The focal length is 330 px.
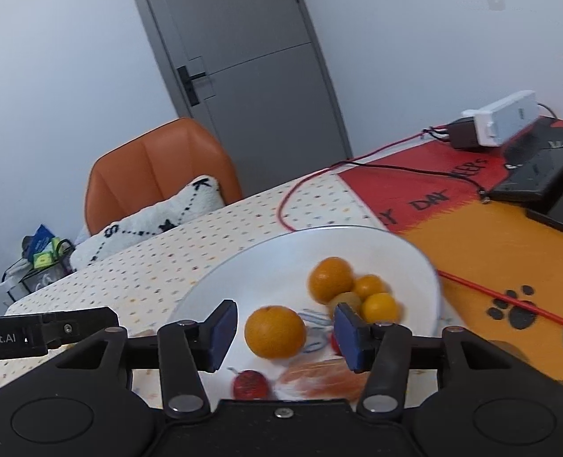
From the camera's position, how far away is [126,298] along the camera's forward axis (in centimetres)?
39.2

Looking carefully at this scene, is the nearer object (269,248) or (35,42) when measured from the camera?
(269,248)

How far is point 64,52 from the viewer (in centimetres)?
141.1

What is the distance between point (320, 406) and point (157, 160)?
0.99 m

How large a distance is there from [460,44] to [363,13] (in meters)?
0.54

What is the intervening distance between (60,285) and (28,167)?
1678 millimetres

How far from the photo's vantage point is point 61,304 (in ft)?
1.46

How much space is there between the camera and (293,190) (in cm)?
51.7

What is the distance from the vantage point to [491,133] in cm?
36.7

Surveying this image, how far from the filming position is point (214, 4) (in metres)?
1.49

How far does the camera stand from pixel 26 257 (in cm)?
167.8

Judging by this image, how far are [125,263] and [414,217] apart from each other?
0.43 metres

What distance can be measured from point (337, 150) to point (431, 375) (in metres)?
1.90

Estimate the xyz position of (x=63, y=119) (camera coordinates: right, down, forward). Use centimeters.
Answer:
(-128.3, -63.9, 156.7)

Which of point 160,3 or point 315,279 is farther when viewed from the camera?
point 160,3

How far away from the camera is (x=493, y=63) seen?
58.7cm

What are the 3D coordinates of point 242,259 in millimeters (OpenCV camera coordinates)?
(-37, 29, 309)

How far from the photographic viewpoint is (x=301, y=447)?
0.05 m

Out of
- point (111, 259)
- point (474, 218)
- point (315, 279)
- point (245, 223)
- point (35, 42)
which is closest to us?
point (315, 279)

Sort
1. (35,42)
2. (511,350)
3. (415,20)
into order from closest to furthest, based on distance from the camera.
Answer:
(511,350), (415,20), (35,42)

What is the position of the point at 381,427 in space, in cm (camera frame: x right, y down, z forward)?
(1.8, 3.5, 4.9)

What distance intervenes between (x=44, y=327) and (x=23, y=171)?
2144 millimetres

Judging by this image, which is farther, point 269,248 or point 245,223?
point 245,223
